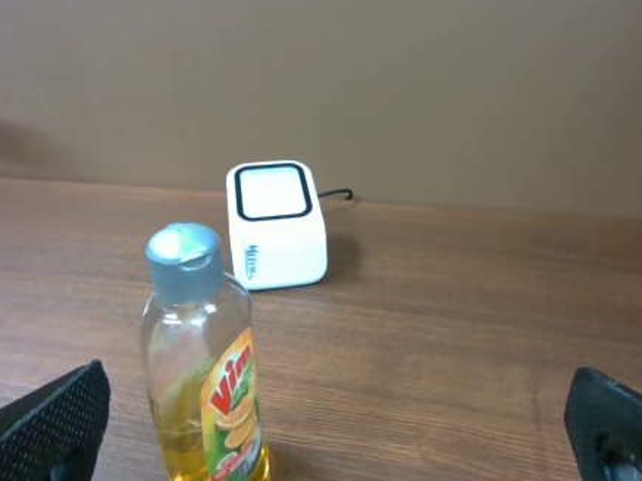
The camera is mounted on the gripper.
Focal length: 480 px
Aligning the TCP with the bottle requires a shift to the left.
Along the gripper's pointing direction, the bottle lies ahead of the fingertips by 92 millimeters.
